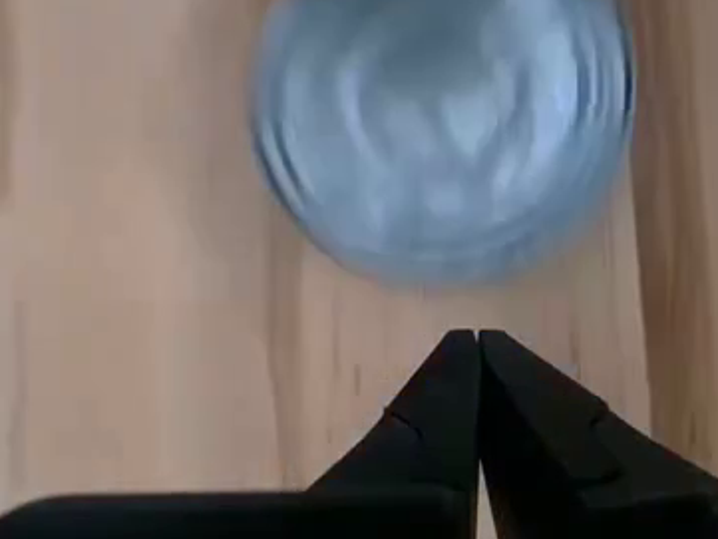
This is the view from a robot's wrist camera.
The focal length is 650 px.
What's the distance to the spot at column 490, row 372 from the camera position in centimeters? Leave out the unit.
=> 8.5
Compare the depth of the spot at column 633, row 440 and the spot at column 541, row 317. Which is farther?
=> spot at column 541, row 317
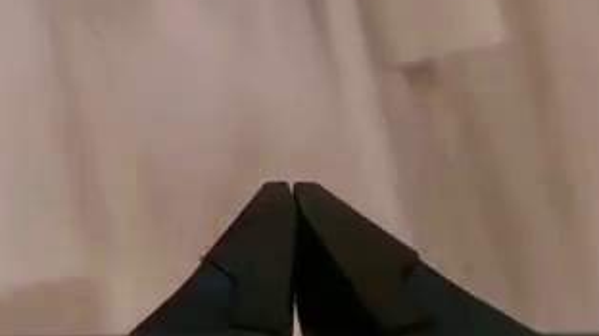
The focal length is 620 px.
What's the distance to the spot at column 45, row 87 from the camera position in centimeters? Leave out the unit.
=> 18.3
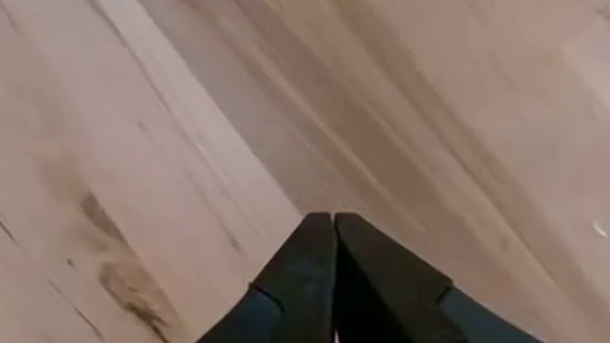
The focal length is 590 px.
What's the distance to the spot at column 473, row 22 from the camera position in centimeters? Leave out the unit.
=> 17.1
